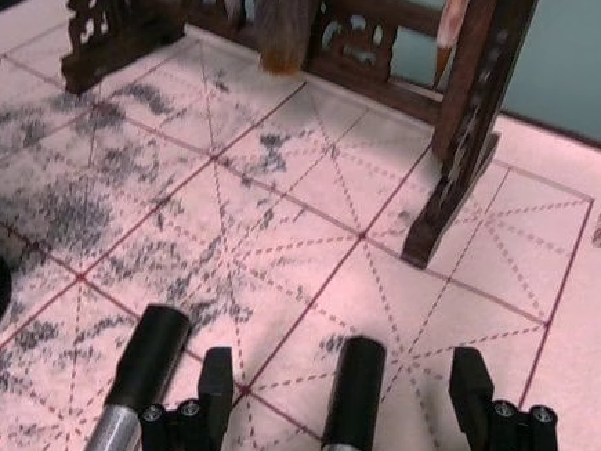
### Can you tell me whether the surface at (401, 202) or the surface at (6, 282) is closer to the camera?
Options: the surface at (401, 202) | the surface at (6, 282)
the surface at (6, 282)

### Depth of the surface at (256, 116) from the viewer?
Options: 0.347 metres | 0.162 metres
0.347 metres

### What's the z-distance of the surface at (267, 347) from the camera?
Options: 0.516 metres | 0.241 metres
0.241 metres

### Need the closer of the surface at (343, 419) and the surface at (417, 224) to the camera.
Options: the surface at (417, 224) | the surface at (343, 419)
the surface at (343, 419)

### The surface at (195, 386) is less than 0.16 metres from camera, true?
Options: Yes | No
No

